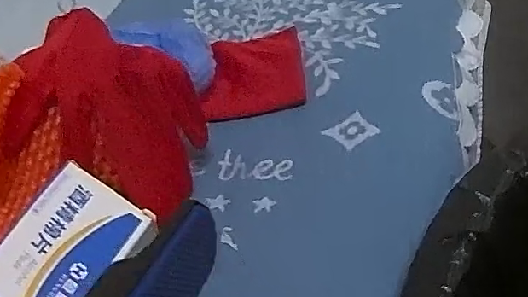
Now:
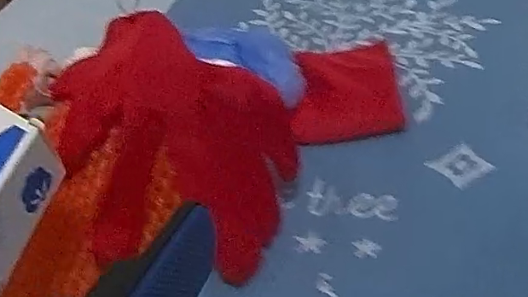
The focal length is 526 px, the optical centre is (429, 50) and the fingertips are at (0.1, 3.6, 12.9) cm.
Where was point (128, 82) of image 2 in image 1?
[62, 69]
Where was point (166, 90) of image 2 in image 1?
[93, 72]
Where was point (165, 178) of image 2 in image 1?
[94, 149]
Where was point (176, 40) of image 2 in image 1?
[102, 29]
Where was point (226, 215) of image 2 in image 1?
[144, 178]
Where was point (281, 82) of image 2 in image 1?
[192, 63]
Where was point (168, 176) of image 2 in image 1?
[96, 147]
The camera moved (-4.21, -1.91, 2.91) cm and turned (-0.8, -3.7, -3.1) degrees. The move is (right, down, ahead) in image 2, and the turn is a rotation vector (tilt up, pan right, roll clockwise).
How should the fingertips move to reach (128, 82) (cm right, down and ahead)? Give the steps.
Match in image 1: (62, 69)
Lens distortion: too large to triangulate
Estimated depth ~ 20.8 cm
Right of the camera ~ -13.6 cm
Down from the camera ~ 1.4 cm
From the fingertips = (right, down, depth) - fingertips = (-13.6, 1.4, 20.8) - (0.1, 3.6, 12.9) = (-13.7, -2.2, 7.9) cm
Between the fingers? no
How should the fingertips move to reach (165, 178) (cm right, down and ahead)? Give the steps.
Match in image 1: (94, 149)
Lens distortion: noticeable, but triangulation still works here
Corrected for the turn = (94, 149) rotated by (0.8, 3.7, 3.1) degrees = (136, 121)
Shift in y = 121 - 178 = -57 px
Pixels from centre = 121 - 50 = 71 px
Depth = (focal length * move down - pixels from centre * move ahead) / shift = (526 * (-1.91) - 71 * 2.91) / (-57) = (-1004.66 - 206.61) / (-57) = -1211.27 / (-57) = 21.3 cm
Right of the camera ~ -12.1 cm
Down from the camera ~ 5.8 cm
From the fingertips = (right, down, depth) - fingertips = (-12.1, 5.8, 21.3) - (0.1, 3.6, 12.9) = (-12.2, 2.2, 8.4) cm
Between the fingers? no
